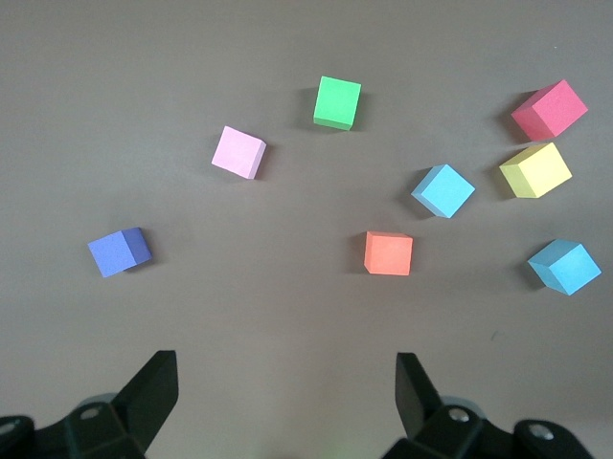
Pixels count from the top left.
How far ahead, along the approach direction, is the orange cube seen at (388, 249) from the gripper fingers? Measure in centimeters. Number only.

41.7

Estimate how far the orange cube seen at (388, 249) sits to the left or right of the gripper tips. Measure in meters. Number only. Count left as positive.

-0.132

